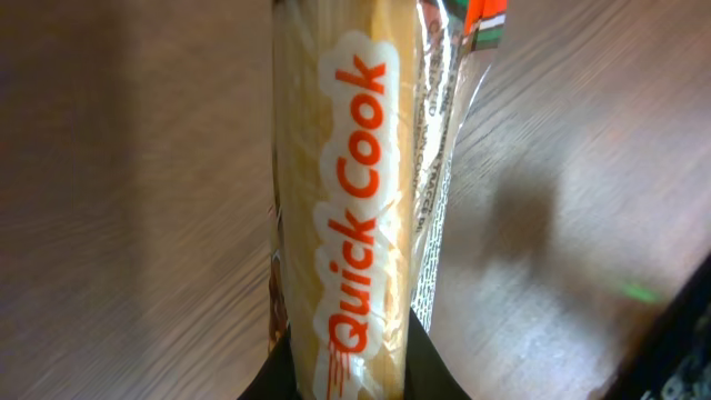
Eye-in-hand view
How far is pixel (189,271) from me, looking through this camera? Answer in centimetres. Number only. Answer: 18.4
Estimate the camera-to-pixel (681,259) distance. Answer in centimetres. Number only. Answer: 37.7
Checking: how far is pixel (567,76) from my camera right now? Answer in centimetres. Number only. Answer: 26.9
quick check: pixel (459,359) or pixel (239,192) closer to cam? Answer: pixel (239,192)
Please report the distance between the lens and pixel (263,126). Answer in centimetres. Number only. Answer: 18.8
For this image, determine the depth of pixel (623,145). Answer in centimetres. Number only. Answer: 30.8
